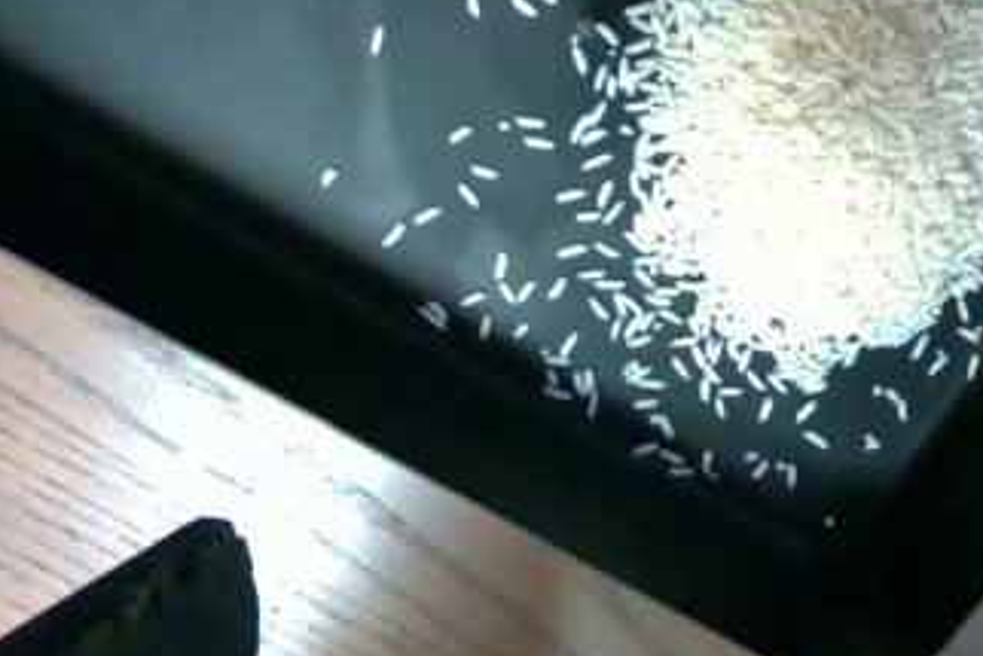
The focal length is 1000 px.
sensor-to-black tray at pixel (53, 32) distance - 8.2 inches
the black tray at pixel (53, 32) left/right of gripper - Left
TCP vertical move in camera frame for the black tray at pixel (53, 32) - Up
